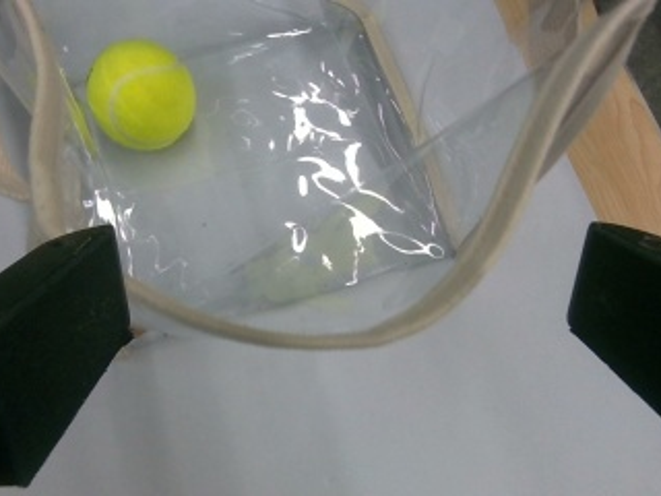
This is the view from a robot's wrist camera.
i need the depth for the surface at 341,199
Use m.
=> Approx. 0.324 meters
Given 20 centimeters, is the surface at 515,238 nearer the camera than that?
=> No
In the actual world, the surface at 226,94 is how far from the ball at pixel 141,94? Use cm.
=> Approx. 7.7 centimeters
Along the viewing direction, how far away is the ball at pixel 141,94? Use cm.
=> Approx. 26.8 centimeters
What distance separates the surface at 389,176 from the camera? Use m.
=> Approx. 0.329 meters
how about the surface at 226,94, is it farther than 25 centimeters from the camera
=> Yes
